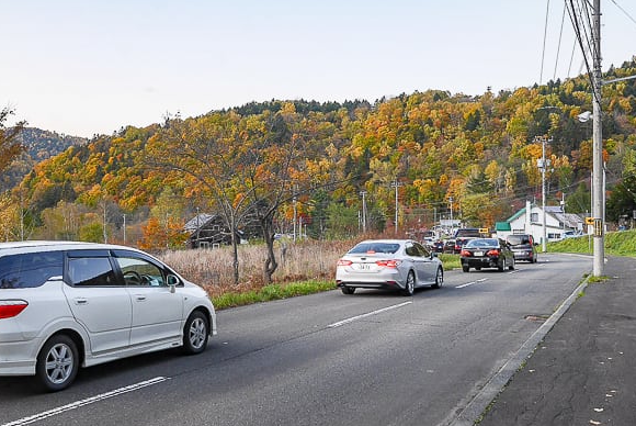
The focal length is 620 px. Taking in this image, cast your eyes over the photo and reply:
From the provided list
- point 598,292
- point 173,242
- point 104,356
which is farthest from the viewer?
point 173,242

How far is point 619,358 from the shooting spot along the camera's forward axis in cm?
829

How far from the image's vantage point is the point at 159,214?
4324 centimetres

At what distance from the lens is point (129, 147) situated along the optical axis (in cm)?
2103

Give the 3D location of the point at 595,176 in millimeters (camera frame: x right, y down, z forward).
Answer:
(9688, -1282, 21631)

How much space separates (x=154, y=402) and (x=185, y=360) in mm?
2180

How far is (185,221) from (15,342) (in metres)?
24.3

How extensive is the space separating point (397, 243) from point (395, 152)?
56.2 meters

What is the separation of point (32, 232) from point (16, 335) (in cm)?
3053

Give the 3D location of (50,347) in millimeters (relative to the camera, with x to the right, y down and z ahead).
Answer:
(-2894, 1455, 6828)

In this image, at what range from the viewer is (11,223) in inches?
1054

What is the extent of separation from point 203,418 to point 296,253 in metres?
19.7

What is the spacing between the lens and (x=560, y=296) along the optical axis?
17.0m

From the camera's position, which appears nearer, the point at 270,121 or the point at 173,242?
the point at 270,121

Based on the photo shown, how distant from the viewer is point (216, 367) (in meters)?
8.29

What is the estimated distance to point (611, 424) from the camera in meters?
5.47

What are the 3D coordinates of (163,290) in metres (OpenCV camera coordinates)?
(-2.11, 1.06, 8.61)

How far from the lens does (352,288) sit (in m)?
17.9

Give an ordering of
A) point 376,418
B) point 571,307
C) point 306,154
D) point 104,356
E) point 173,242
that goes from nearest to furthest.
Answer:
1. point 376,418
2. point 104,356
3. point 571,307
4. point 306,154
5. point 173,242

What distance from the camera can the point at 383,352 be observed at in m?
9.22

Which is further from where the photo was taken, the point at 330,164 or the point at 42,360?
the point at 330,164

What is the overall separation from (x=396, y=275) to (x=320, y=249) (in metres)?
10.3
